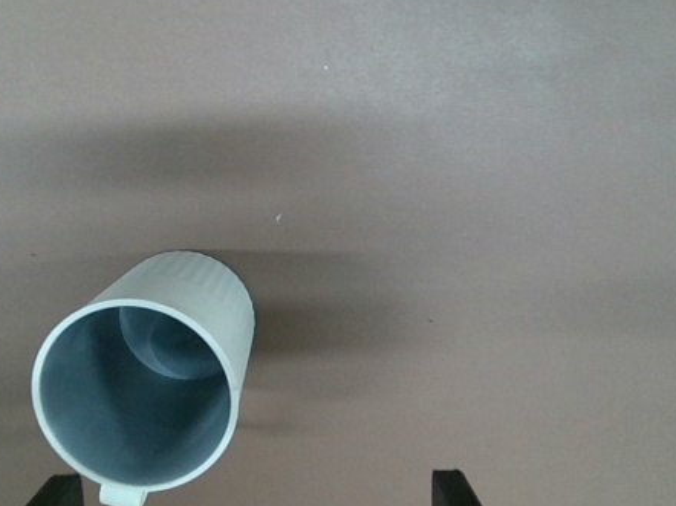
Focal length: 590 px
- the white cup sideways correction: 3.0 in left
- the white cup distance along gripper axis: 6.3 in
